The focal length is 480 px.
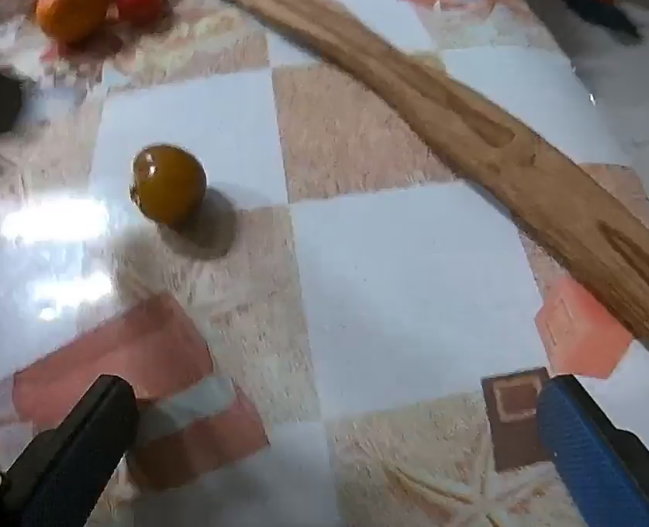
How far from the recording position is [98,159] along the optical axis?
15.0cm

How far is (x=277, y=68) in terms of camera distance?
170 mm

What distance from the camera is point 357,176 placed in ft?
0.478

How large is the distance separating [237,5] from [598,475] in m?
0.217

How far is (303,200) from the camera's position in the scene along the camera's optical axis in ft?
0.465

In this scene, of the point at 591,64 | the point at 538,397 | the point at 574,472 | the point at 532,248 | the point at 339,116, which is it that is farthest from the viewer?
the point at 591,64

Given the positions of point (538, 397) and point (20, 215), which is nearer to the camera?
point (538, 397)

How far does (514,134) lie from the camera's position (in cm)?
14.0

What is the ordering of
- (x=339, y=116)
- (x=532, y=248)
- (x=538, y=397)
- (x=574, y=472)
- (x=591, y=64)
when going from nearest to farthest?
(x=574, y=472) < (x=538, y=397) < (x=532, y=248) < (x=339, y=116) < (x=591, y=64)

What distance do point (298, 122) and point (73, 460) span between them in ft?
0.404

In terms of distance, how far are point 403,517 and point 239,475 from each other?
0.133ft

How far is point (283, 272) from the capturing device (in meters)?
0.131

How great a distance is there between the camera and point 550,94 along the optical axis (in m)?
0.163

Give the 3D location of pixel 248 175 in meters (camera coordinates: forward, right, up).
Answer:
(0.146, -0.024, 0.027)

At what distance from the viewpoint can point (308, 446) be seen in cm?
11.0

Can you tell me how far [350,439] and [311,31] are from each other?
0.139 meters

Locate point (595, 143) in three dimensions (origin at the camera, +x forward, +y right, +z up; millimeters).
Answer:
(152, 100, 44)

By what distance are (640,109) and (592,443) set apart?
4.032 ft

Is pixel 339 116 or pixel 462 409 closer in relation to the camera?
pixel 462 409

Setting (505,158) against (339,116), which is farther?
(339,116)

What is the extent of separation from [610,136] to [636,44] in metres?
1.392

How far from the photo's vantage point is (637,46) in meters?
1.092

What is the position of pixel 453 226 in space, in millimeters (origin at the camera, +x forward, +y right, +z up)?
(137, 38, 11)
